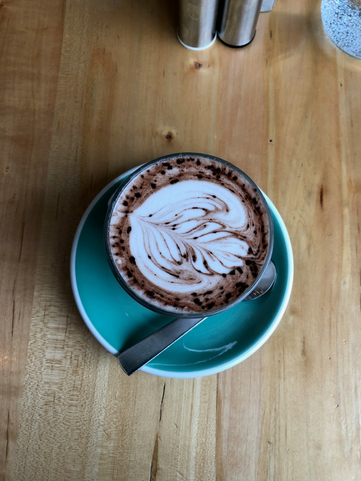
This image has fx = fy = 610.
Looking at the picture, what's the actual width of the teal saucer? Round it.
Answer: 13 cm
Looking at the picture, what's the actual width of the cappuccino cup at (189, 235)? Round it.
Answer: 10 cm
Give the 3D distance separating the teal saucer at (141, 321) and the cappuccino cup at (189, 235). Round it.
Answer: 6 cm
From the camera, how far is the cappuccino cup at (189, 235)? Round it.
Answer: 36 cm
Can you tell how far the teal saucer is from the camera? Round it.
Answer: 38 cm
